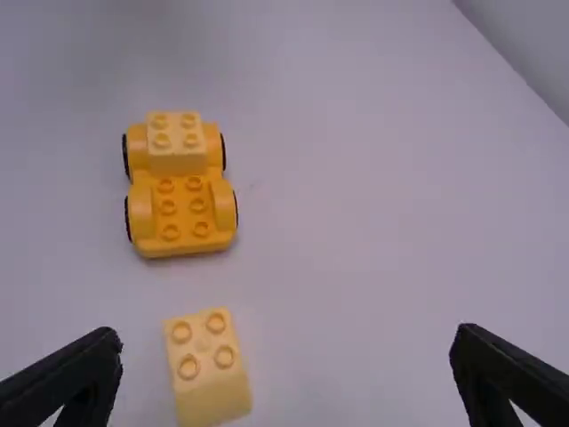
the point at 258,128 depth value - 11 in.
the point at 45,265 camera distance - 7 in.
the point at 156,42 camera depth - 12 in.
